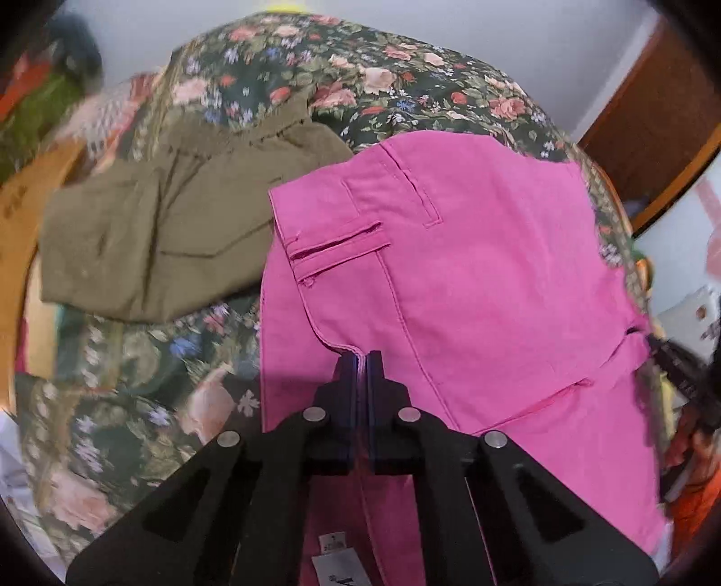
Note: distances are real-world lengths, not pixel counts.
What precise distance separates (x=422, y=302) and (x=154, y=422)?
186mm

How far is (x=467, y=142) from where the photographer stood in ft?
0.525

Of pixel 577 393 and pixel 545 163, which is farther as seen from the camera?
pixel 545 163

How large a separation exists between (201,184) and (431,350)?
23.7 centimetres

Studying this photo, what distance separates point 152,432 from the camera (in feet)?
0.408

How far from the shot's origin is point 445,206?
0.147m

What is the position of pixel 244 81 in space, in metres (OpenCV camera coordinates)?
(-0.158, -0.279, 0.268)

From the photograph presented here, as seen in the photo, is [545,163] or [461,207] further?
[545,163]

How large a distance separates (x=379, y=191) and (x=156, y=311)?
185 millimetres

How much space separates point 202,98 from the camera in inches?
9.59

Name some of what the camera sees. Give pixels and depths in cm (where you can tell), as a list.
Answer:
- wooden door (653,126)
- floral bedspread (383,85): 30.2 cm

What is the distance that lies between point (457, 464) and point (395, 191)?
0.429 feet

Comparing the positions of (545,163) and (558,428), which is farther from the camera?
(545,163)

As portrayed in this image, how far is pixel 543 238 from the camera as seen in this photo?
15.9 cm

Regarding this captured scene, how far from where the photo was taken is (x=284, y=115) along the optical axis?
0.226 meters

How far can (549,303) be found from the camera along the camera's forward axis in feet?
0.451

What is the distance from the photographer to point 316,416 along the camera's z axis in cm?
7.2

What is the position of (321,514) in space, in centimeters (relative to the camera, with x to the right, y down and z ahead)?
(-1.6, 8.8, 8.1)
